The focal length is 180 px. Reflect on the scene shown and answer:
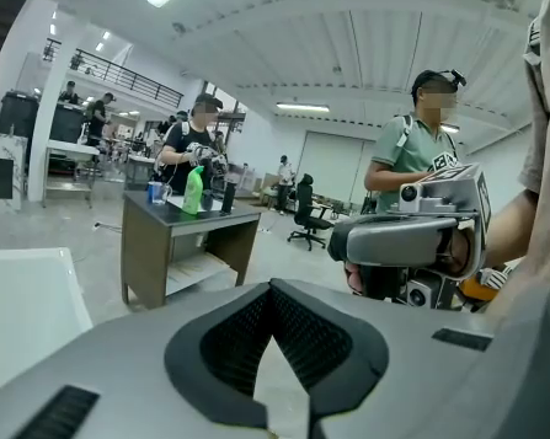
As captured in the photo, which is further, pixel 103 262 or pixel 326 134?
pixel 326 134

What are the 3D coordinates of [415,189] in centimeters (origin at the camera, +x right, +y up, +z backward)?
(16.3, 2.9, -18.6)

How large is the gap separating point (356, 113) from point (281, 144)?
7.115ft

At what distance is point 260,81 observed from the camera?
310.1cm

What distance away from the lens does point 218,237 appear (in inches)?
60.20

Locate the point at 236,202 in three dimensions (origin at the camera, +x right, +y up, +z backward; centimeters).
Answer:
(-28.7, 12.6, -138.0)

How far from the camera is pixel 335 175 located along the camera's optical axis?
4840mm

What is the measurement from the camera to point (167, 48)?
84.12 inches

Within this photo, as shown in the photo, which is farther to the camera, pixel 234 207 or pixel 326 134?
pixel 326 134

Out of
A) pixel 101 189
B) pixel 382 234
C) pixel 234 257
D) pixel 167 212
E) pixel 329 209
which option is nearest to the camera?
pixel 382 234

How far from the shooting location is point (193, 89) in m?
4.35

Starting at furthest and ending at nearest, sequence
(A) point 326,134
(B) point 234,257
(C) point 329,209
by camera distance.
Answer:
(A) point 326,134 > (C) point 329,209 > (B) point 234,257

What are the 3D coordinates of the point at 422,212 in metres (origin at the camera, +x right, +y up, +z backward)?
(0.161, 0.003, -0.174)

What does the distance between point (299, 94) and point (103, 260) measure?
385.3cm

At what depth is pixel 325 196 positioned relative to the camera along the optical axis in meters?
5.03

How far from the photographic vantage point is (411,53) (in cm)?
136.3

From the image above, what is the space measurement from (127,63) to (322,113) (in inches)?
205.46

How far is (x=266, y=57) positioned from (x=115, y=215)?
320.4 cm

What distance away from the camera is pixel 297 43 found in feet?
5.88

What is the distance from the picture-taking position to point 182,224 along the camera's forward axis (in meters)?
0.74

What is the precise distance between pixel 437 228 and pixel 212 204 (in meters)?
1.13

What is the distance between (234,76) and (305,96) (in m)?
1.54

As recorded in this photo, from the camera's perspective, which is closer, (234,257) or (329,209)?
(234,257)
